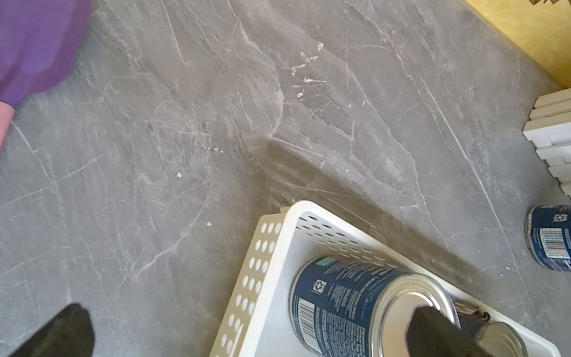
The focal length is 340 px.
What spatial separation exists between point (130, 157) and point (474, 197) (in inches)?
17.63

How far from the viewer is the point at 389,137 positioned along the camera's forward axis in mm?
432

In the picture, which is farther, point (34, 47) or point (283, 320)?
point (283, 320)

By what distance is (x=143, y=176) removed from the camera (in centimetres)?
28.1

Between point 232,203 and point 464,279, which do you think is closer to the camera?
point 232,203

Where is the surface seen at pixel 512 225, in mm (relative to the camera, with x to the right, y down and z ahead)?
(316, 58, 531)

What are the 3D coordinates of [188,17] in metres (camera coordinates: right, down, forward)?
(-0.098, -0.153, 0.312)

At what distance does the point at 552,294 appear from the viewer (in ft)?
1.824

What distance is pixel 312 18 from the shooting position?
1.282 ft

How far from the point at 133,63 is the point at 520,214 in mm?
561

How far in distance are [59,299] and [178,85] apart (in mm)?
191

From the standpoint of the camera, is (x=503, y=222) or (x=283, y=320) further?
(x=503, y=222)

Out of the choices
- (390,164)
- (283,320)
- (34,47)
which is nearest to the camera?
(34,47)

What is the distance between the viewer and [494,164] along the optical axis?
1.736ft

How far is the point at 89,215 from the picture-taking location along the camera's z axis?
0.258m

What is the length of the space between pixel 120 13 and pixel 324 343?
323 mm

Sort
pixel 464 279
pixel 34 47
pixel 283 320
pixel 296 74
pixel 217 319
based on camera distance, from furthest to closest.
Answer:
pixel 464 279 → pixel 296 74 → pixel 283 320 → pixel 217 319 → pixel 34 47

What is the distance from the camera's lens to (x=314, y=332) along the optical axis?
0.993 feet

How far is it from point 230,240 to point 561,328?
51.8cm

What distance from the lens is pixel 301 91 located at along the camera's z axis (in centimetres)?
37.3

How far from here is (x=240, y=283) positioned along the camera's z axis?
303mm

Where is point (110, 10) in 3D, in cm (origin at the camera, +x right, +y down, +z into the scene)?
(-16.1, -14.4, 27.5)

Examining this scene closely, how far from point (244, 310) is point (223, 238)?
6.3 cm
